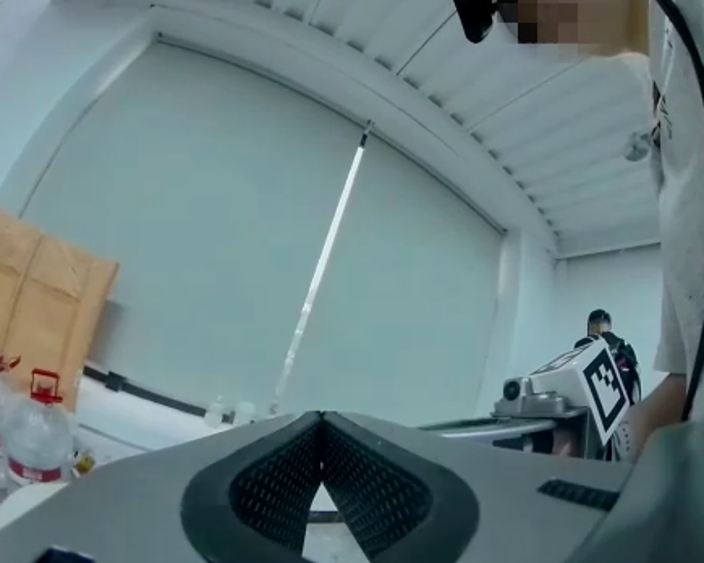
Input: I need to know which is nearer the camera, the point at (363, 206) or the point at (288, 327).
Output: The point at (288, 327), I think.
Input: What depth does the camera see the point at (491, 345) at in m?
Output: It's roughly 2.34m from the lens.
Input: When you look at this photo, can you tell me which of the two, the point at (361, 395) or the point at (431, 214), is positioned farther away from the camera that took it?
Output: The point at (431, 214), by depth.
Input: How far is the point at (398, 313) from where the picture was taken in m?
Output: Roughly 1.80m.
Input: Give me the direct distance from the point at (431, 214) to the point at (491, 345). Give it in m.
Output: Looks like 1.45m.
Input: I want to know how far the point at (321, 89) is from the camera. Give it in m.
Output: Estimated at 1.67m.
